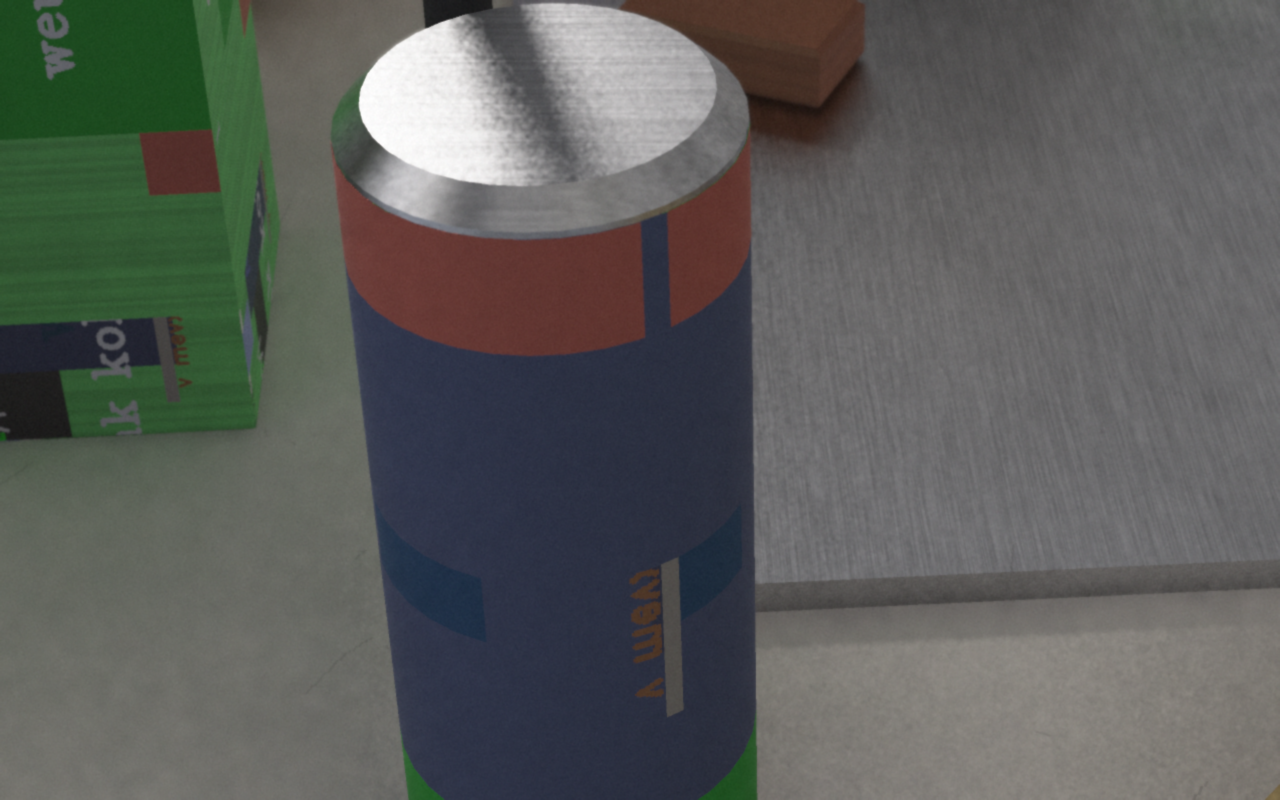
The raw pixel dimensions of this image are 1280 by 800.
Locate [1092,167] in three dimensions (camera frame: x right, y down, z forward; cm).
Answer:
(9.3, -4.8, 56.1)

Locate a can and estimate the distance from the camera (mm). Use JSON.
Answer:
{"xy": [558, 402], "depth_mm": 339}

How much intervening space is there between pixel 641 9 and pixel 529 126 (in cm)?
26.1

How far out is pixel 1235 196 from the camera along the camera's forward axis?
55.0cm

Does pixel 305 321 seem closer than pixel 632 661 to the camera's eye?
No

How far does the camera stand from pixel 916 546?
1.530 ft

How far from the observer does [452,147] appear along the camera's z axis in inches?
13.07

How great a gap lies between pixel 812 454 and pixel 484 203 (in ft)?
0.569

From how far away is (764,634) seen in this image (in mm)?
459

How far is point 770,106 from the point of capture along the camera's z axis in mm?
585

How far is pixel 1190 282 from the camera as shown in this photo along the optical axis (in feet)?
1.728

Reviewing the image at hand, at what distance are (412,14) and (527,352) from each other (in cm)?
31.6

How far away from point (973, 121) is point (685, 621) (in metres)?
0.236

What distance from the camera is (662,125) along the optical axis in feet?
1.097

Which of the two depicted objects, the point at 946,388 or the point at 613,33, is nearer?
the point at 613,33

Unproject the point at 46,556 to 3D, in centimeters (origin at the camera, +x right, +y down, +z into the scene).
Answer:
(-10.5, 2.8, 48.2)

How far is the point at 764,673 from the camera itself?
45.1 centimetres

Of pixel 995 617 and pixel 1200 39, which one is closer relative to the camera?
pixel 995 617
